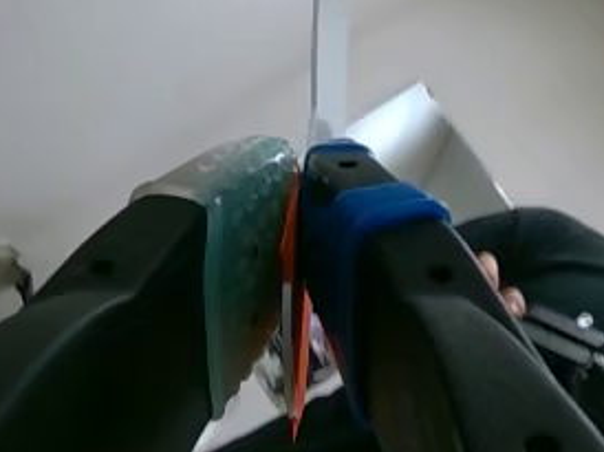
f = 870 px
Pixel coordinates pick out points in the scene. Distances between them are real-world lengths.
how far between the spot at pixel (137, 320) and the spot at pixel (65, 188)
Answer:
Roughly 2.24 m.
Work out how far the spot at pixel (278, 111) is from the camera's viewpoint.
Answer:
Roughly 2.43 m.
Which has the lower depth value, the spot at pixel (18, 232) or the spot at pixel (433, 221)?
Answer:
The spot at pixel (433, 221).
How far does the camera sit from the spot at pixel (137, 320)?
Answer:
Roughly 0.08 m.
Let me check the distance from the spot at pixel (583, 98) to the spot at pixel (433, 221).
Answer:
Roughly 2.48 m.
